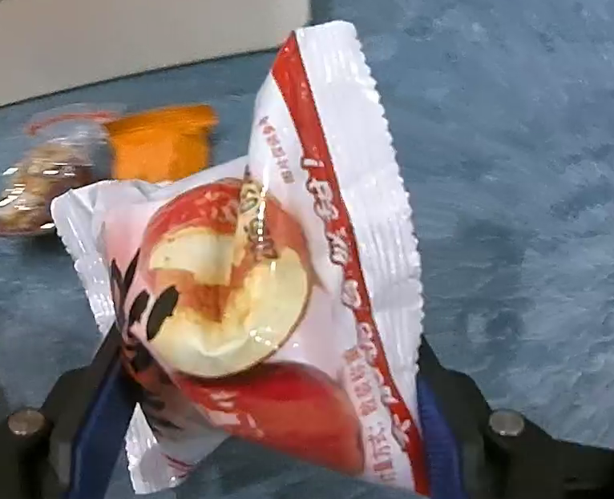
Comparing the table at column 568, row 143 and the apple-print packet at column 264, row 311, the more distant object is the table.
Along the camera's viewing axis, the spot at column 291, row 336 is 0.088 meters out.
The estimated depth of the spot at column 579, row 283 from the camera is 0.162 meters.
